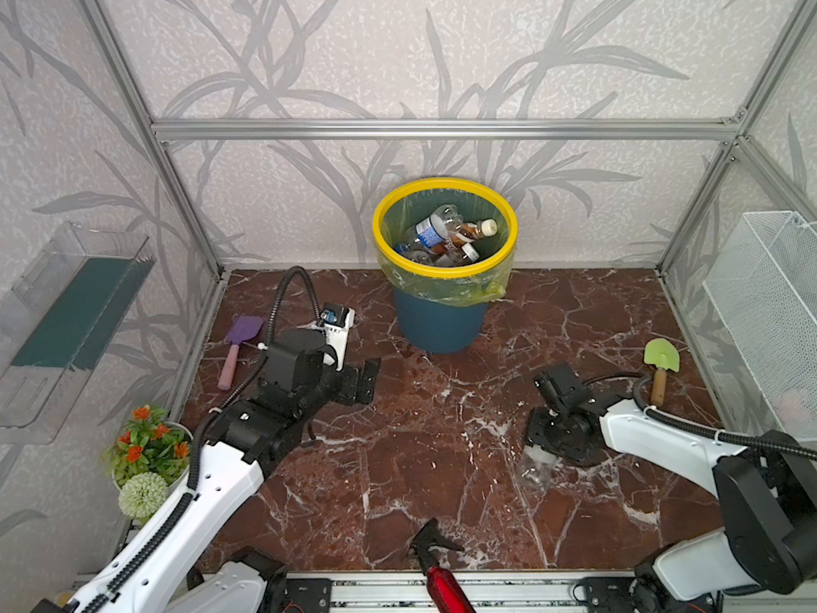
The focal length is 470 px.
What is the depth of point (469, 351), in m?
1.076
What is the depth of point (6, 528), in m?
0.657
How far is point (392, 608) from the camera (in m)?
0.760
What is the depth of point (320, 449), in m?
0.923
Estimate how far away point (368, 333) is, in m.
1.107
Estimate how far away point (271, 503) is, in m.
0.857
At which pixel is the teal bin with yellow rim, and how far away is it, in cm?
(444, 261), 99.8 cm
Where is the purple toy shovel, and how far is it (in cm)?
(241, 328), 109.3 cm
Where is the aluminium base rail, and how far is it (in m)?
(328, 604), 0.747 m
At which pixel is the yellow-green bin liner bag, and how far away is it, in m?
(450, 256), 0.992 m
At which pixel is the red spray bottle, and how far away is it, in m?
(428, 540), 0.801 m
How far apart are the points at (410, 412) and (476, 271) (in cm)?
33.5
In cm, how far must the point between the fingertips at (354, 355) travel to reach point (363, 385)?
9.6
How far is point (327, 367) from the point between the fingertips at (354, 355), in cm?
11.4
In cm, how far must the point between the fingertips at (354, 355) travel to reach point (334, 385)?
12.3
